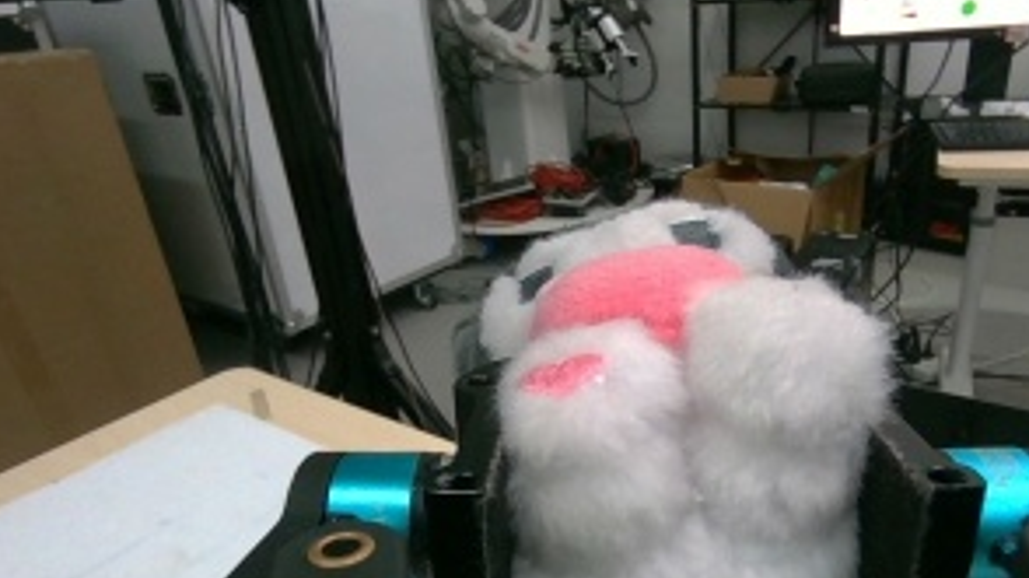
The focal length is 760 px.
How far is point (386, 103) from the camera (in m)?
2.266
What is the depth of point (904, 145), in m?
2.477
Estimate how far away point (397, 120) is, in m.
2.316
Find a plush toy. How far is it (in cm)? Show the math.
Location: (698, 383)
Opposite edges: (510, 493), (861, 454)
Span in the image = √((861 - 510)² + (493 - 454)²) = 353 px
Real span ≈ 3.8 cm
Distance = focal length × real span / span in the image = 760 × 3.8 / 353 = 8.2 cm
